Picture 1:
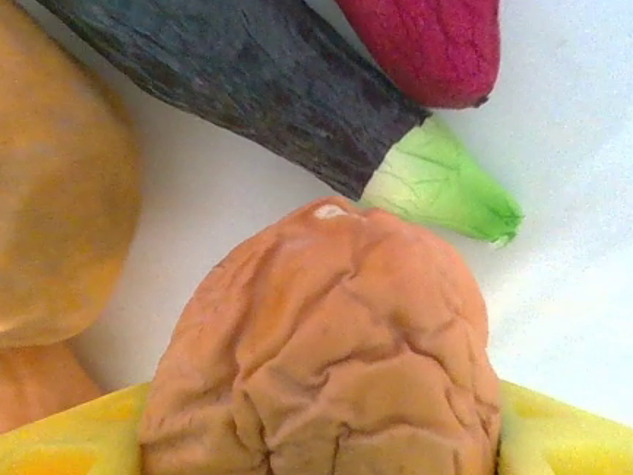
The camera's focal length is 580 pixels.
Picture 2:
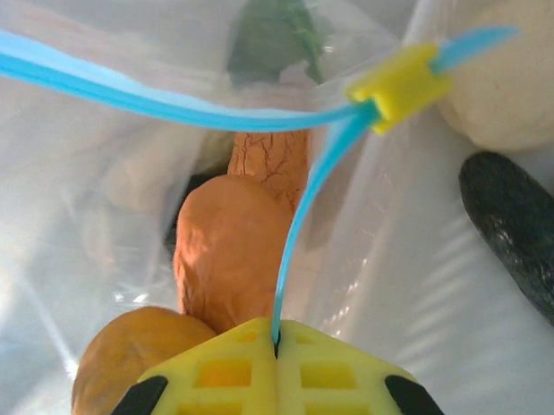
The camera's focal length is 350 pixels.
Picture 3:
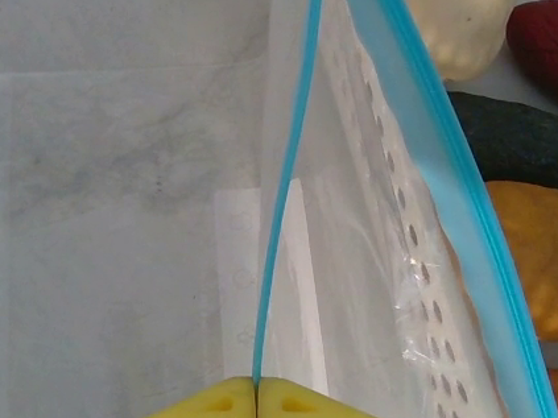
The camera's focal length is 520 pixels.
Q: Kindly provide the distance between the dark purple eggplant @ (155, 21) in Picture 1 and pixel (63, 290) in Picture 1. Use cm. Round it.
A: 5 centimetres
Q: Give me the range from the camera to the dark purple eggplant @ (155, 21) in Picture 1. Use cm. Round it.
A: 10 centimetres
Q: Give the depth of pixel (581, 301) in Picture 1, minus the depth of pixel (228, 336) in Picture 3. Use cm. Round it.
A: -10 centimetres
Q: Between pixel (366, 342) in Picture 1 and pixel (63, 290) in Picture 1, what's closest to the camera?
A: pixel (366, 342) in Picture 1
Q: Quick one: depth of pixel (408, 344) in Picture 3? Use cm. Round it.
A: 24 centimetres
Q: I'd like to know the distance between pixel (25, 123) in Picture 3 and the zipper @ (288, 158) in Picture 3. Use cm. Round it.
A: 13 centimetres
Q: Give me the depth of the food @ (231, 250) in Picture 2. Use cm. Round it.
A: 15 centimetres
